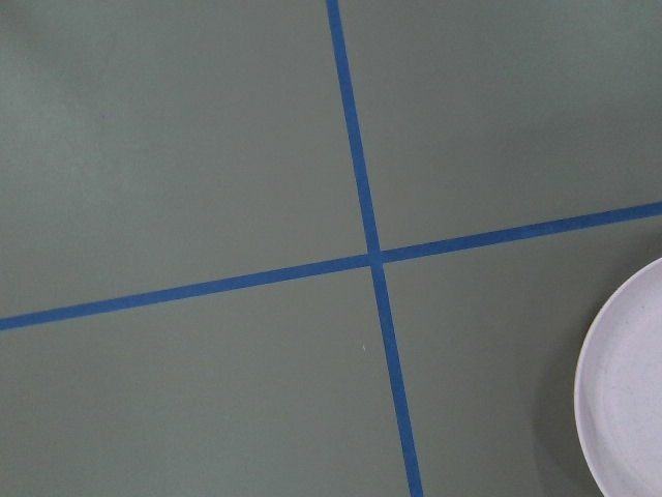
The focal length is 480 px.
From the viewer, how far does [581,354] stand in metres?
0.35

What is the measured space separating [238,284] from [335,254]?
8.2 centimetres

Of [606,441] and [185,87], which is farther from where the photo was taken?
[185,87]

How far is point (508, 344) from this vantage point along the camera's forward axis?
14.62 inches

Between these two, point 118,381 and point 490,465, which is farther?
point 118,381

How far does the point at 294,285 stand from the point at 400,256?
88mm

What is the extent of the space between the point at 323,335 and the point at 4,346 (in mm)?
268

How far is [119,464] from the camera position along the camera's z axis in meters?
0.39

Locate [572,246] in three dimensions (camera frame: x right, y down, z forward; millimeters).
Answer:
(186, -3, 372)

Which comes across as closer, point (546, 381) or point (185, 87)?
point (546, 381)

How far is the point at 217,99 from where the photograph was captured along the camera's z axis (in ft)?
1.31

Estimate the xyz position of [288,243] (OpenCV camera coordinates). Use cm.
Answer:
(-3.5, -0.6, 38.9)

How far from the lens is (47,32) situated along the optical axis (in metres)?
0.42

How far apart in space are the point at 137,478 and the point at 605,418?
366 mm

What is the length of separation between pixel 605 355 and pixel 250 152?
31.5 cm

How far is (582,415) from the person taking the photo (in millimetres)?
345

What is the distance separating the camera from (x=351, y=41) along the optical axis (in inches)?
15.53

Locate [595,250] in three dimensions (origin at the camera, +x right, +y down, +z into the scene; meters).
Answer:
(0.203, -0.001, 0.371)

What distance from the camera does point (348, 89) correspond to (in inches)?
15.43

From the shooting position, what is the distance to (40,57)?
41.5 centimetres

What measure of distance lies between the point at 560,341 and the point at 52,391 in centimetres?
41.0
